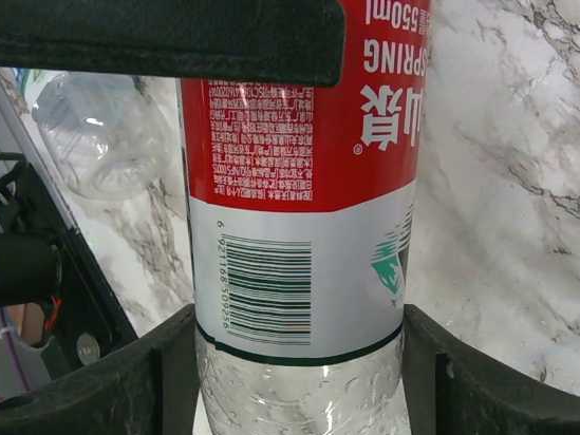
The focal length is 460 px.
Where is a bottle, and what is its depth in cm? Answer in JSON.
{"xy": [101, 127], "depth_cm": 29.6}
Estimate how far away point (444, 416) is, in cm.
9.3
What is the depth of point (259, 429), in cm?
12.2
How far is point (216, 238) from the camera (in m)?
0.11
